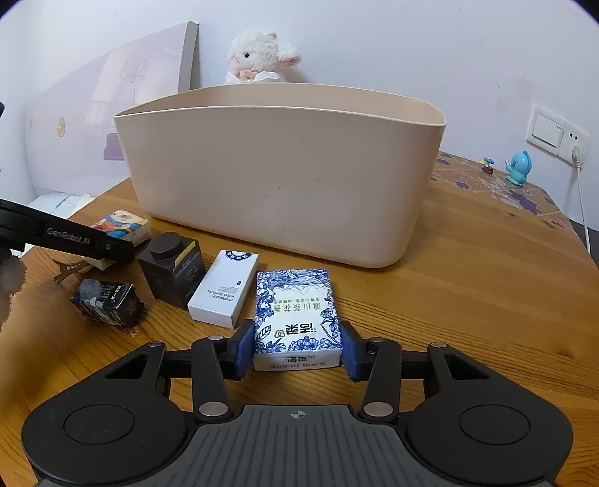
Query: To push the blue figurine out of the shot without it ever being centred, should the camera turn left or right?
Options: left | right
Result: left
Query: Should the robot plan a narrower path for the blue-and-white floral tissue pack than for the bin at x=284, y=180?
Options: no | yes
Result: yes
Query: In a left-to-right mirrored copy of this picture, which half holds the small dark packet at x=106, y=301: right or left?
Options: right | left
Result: right
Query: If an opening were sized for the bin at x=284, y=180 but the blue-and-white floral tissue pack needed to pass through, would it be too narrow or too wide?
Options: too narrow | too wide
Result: too wide
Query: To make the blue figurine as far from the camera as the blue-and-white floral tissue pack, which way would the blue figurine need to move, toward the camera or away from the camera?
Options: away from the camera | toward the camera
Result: toward the camera
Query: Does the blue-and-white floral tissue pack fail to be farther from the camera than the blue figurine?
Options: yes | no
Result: yes
